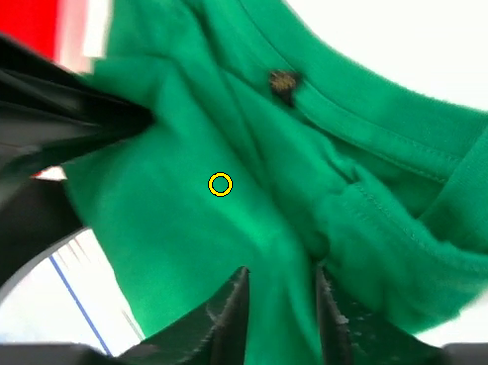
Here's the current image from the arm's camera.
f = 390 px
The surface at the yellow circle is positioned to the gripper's left.
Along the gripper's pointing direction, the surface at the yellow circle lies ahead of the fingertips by 0.048 m.
